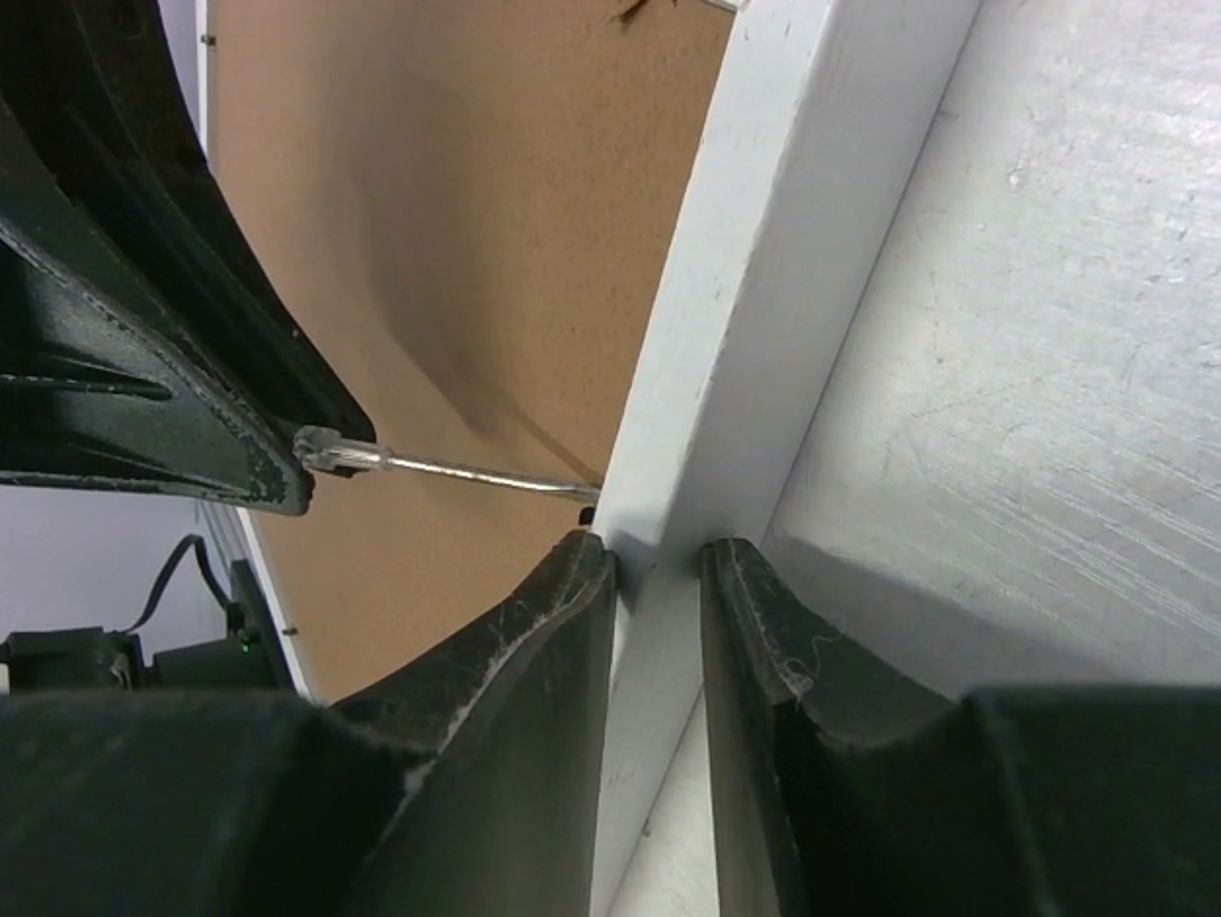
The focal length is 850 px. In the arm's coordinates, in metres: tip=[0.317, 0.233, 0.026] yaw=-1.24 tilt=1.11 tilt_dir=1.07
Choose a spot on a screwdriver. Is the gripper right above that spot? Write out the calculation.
Screwdriver: pixel (326, 453)
Going straight down, the gripper lands at: (657, 551)
Error right in the image ≈ -0.072 m
Error up in the image ≈ 0.011 m
Image right, in the arm's axes = (cos(yaw), sin(yaw)) = (cos(-1.24), sin(-1.24)) = (0.325, -0.946)
Image up, in the arm's axes = (-sin(yaw), cos(yaw)) = (0.946, 0.325)
Move = error right * image right + error up * image up = -0.072 * (0.325, -0.946) + 0.011 * (0.946, 0.325) = (-0.013, 0.072) m
Target = tip + move = (0.317, 0.233) + (-0.013, 0.072) = (0.304, 0.305) m
Distance to move = sqrt((-0.013)^2 + 0.072^2) = 0.073 m
Lined up (within 0.02 m)? 0.073 >= 0.02, so no
